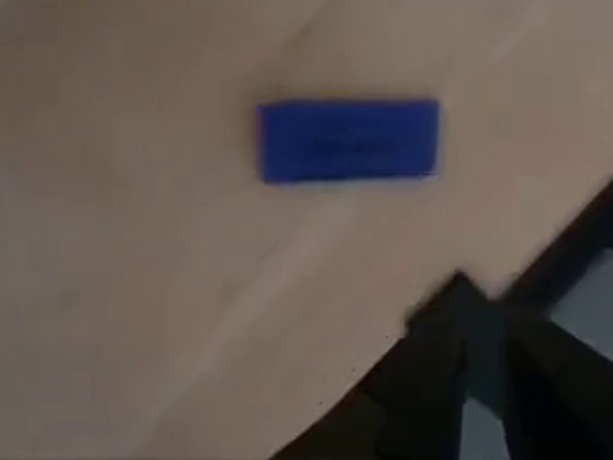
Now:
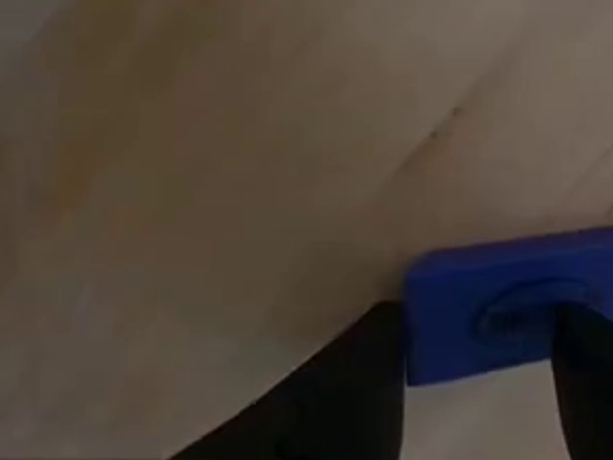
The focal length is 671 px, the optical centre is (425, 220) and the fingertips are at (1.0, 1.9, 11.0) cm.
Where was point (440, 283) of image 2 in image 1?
[287, 121]
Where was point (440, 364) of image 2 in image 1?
[286, 169]
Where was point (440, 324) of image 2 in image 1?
[289, 145]
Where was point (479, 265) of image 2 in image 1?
[316, 109]
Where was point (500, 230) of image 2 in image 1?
[329, 92]
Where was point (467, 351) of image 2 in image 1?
[306, 163]
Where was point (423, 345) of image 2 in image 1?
[274, 155]
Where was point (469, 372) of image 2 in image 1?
[306, 178]
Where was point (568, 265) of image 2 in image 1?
[376, 119]
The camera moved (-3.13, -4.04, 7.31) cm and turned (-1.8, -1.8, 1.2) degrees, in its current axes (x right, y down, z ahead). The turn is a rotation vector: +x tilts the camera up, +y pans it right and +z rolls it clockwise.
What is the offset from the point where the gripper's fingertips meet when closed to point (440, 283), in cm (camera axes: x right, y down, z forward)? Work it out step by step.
Same point in image 1: (287, 121)
Lens distortion: small
Without the rotation = (287, 121) rotated by (1.8, 1.8, -1.2) degrees = (306, 103)
Parallax in y = 103 - 283 = -180 px
Pixels from centre = 103 - 220 = -117 px
Depth = (focal length * move down - pixels from centre * move ahead) / parallax = (671 * (-4.04) - (-117) * 7.31) / (-180) = (-2710.84 - (-855.27)) / (-180) = -1855.57 / (-180) = 10.3 cm
Right of the camera = (x - centre x) * depth / focal length = (440 - 425) * 10.3 / 671 = 0.2 cm
Down from the camera = (y - centre y) * depth / focal length = (283 - 220) * 10.3 / 671 = 1.0 cm
Offset = (right, down, depth) - fingertips = (0.2, 1.0, 10.3) - (1.0, 1.9, 11.0) = (-0.8, -0.9, -0.7) cm
If I closed now, would that point be between the fingertips? maybe
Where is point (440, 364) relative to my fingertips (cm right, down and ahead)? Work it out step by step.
Same point in image 1: (286, 169)
Lens distortion: small
Without the rotation = (286, 169) rotated by (1.8, 1.8, -1.2) degrees = (306, 151)
Parallax in y = 151 - 364 = -213 px
Pixels from centre = 151 - 220 = -69 px
Depth = (focal length * move down - pixels from centre * move ahead) / parallax = (671 * (-4.04) - (-69) * 7.31) / (-213) = (-2710.84 - (-504.39)) / (-213) = -2206.45 / (-213) = 10.4 cm
Right of the camera = (x - centre x) * depth / focal length = (440 - 425) * 10.4 / 671 = 0.2 cm
Down from the camera = (y - centre y) * depth / focal length = (364 - 220) * 10.4 / 671 = 2.2 cm
Offset = (right, down, depth) - fingertips = (0.2, 2.2, 10.4) - (1.0, 1.9, 11.0) = (-0.8, 0.3, -0.6) cm
If I closed now, would that point be between the fingertips? yes
